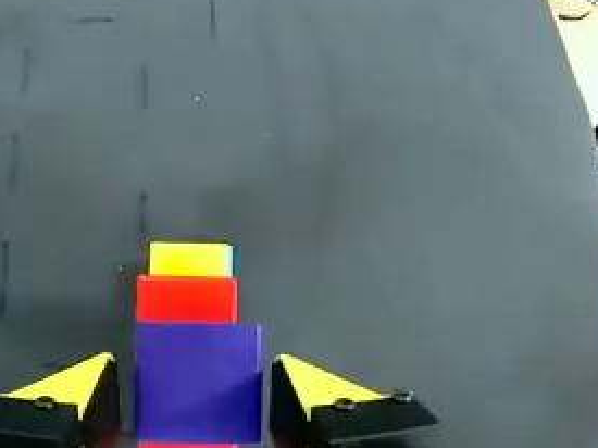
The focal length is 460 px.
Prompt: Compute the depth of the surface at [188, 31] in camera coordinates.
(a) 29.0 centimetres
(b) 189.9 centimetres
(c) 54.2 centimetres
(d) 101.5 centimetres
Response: a

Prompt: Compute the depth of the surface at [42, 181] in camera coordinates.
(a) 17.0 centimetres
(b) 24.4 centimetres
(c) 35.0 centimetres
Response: b

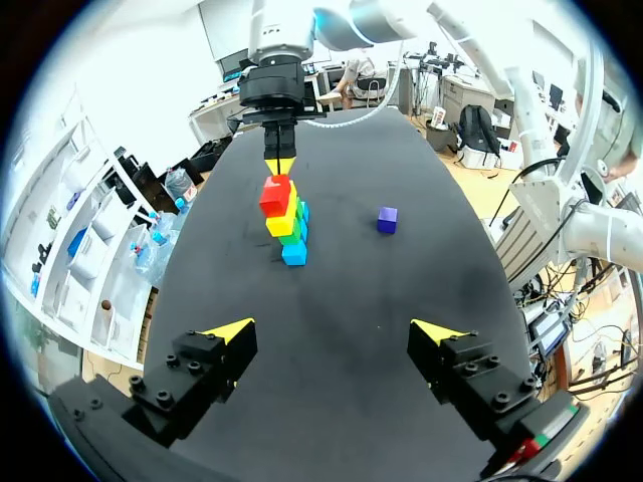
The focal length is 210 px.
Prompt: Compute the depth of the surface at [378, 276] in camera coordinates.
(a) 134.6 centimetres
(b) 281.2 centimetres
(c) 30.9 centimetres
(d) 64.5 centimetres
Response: c

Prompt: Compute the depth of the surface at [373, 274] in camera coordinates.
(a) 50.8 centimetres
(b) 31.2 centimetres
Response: b

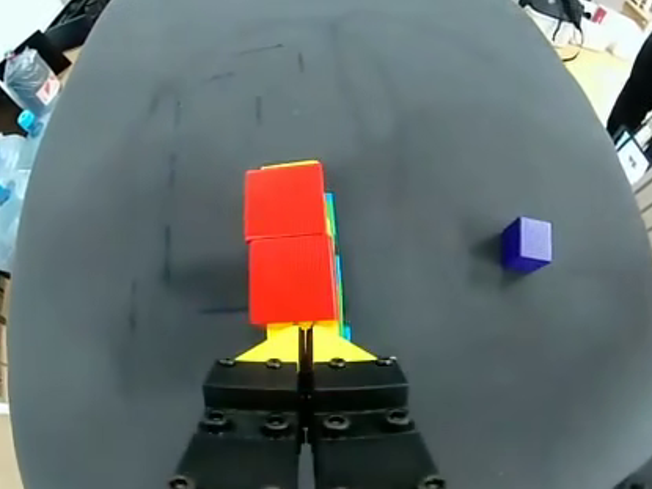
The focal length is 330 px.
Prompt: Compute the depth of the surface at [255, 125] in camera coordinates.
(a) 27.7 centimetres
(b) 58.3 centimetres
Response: a

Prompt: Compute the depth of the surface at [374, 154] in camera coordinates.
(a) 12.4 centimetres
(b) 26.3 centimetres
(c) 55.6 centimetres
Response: b

